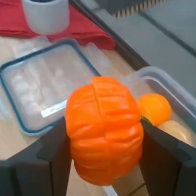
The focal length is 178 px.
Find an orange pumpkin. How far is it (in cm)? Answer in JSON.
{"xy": [104, 129], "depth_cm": 7.9}
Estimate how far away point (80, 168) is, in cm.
8.5
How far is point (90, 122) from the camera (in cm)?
7.9
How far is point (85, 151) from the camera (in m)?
0.079
